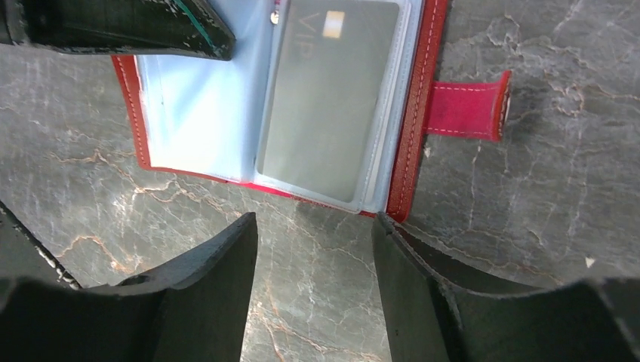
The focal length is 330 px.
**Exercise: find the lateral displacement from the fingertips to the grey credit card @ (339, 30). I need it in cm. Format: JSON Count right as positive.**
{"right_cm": 1.1}

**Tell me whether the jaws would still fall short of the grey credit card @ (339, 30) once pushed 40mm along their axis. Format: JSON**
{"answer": true}

